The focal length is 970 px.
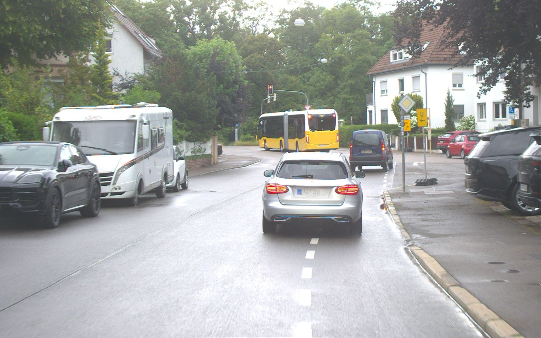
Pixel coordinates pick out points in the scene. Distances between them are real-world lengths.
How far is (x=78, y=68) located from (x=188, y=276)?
3881 cm

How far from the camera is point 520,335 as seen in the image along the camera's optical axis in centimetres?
766

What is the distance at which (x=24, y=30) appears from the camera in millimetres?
40754

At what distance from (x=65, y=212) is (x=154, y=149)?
23.9ft

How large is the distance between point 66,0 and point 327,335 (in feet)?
118

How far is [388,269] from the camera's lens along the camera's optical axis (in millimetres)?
12642

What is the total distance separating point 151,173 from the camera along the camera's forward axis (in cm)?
2493

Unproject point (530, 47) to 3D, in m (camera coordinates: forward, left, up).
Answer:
(20.50, -5.56, 2.49)

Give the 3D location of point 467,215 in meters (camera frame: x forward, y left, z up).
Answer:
(20.77, -4.27, -1.06)

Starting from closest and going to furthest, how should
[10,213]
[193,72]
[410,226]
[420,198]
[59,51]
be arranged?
[10,213]
[410,226]
[420,198]
[59,51]
[193,72]

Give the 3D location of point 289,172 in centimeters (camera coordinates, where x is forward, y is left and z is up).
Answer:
(1604, -34, -12)

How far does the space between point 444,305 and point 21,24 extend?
34.2m

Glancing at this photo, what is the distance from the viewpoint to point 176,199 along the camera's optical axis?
26600mm

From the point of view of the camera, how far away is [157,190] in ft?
84.8

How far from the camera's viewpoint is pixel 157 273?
11.9 metres

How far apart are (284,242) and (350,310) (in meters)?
6.47

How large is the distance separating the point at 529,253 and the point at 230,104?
4468 centimetres

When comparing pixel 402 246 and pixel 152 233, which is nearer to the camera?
pixel 402 246

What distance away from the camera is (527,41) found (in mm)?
20545

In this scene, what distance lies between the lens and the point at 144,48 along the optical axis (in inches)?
2457

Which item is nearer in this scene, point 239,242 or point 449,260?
point 449,260

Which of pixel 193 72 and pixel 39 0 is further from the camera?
pixel 193 72

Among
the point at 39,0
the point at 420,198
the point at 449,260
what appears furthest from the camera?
the point at 39,0
